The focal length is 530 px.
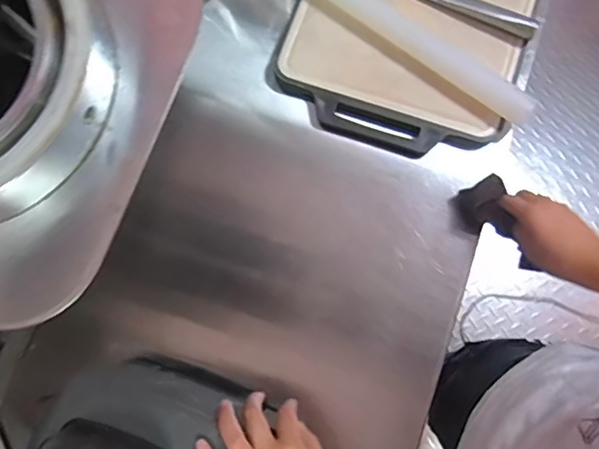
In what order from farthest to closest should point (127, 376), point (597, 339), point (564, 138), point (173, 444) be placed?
point (564, 138) > point (597, 339) > point (127, 376) > point (173, 444)

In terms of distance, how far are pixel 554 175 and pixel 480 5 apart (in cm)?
90.0

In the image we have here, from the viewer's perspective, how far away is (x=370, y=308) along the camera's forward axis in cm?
114.0

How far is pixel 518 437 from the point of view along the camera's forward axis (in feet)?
1.474

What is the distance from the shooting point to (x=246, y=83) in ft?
3.114

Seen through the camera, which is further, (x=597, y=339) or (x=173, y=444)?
(x=597, y=339)

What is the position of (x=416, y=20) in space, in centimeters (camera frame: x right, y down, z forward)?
(15.3, -26.5, 68.0)

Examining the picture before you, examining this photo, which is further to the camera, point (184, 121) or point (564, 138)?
point (564, 138)

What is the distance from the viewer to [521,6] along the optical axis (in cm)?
67.4

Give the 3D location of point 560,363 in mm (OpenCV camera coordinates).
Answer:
(256, 136, 508)

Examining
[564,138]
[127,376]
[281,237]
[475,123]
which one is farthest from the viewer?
[564,138]

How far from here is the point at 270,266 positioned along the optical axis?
3.688ft

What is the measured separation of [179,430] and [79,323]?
0.441 metres

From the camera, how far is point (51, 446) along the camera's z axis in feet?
1.430

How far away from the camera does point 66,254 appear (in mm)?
227

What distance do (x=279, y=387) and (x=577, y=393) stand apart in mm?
373

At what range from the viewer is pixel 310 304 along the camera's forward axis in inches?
45.07

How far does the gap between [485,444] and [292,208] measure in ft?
2.241

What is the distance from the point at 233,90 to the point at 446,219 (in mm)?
485

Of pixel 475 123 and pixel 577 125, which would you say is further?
pixel 577 125

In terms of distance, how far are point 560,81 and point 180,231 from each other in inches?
44.94

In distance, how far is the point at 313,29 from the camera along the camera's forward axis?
694 millimetres

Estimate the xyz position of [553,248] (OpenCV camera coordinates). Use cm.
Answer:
(26.3, 2.5, 53.5)
